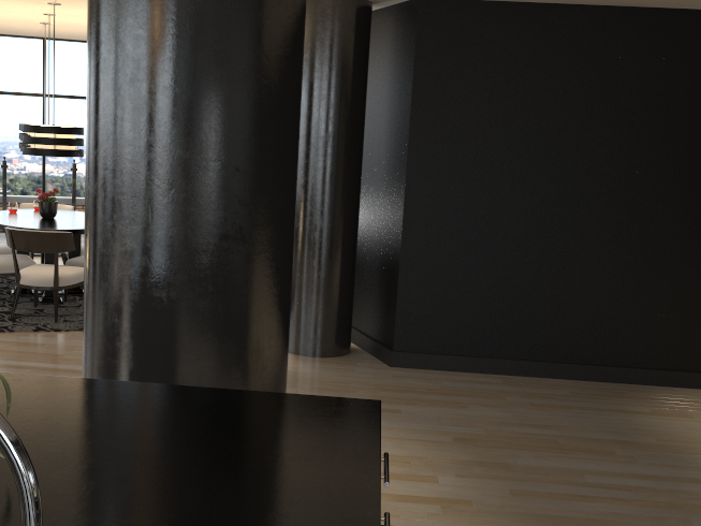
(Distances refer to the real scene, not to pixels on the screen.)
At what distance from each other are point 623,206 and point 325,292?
229 cm

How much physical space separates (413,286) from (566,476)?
2.42 metres

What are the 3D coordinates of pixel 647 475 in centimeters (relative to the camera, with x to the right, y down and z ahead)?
(161, 115, 520)

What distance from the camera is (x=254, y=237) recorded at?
3522 mm

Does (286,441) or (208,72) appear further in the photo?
(208,72)

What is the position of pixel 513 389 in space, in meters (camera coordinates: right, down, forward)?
(1.17, 0.91, 6.86)

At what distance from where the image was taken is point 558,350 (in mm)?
7236

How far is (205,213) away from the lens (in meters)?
3.37

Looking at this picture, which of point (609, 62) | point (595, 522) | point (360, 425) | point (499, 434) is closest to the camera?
point (360, 425)

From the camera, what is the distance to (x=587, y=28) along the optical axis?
6.93 metres

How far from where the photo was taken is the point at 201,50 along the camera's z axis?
10.8ft

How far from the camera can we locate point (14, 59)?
11620 mm

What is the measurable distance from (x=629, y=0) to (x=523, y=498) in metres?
3.70

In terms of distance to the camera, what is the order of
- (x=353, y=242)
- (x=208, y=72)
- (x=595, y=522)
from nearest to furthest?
(x=208, y=72) → (x=595, y=522) → (x=353, y=242)

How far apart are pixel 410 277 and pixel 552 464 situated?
2277mm

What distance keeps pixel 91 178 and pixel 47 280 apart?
4.98 m

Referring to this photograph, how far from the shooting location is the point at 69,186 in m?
12.0

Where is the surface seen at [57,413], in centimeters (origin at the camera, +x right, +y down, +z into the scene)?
(-66, 34, 209)

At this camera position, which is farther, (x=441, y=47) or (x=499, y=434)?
(x=441, y=47)

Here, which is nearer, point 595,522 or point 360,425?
point 360,425

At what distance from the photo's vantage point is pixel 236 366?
139 inches

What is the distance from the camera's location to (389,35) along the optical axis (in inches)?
293

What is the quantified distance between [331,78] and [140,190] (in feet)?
13.4
